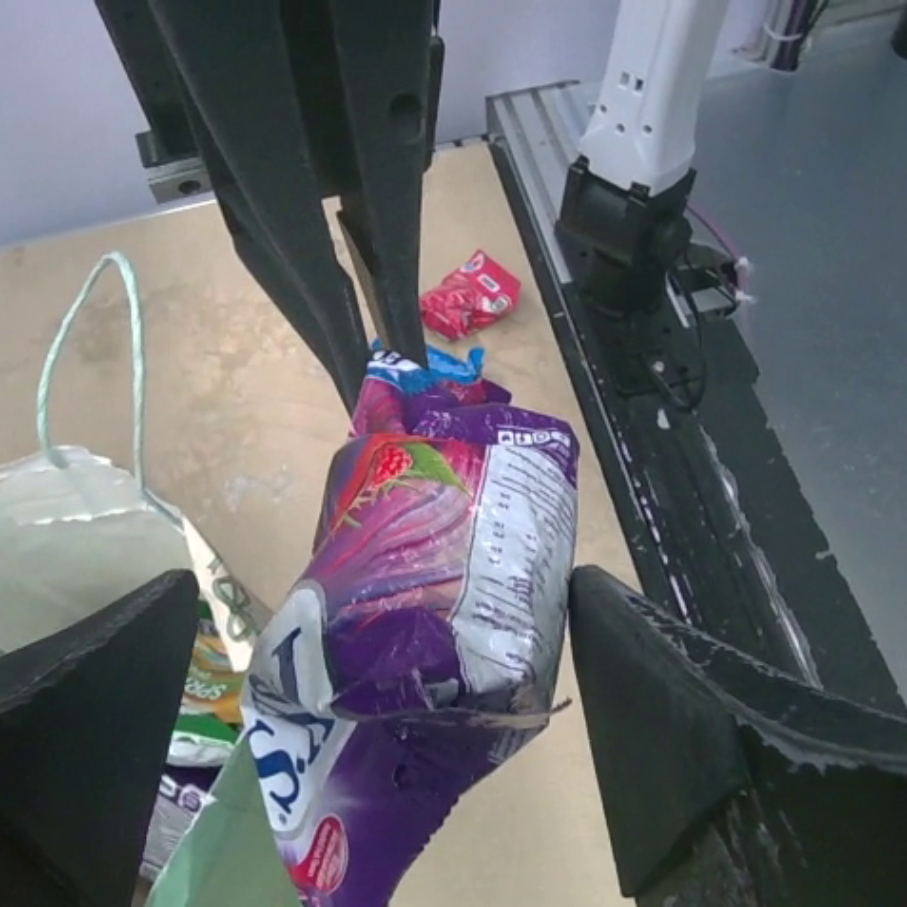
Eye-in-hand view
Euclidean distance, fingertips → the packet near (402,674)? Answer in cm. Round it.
4 cm
